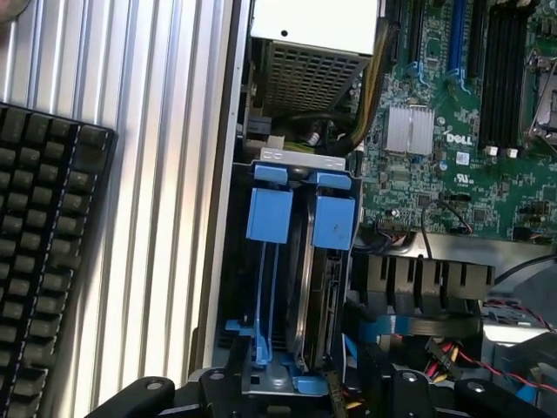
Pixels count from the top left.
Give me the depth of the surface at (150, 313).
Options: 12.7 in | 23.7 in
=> 12.7 in
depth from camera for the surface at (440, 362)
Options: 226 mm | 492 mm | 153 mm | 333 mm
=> 226 mm
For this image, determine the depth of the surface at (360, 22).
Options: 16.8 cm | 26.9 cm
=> 16.8 cm
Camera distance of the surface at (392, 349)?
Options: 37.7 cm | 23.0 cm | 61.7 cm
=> 23.0 cm
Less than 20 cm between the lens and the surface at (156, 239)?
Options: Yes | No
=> No
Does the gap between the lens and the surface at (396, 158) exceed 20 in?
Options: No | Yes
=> No
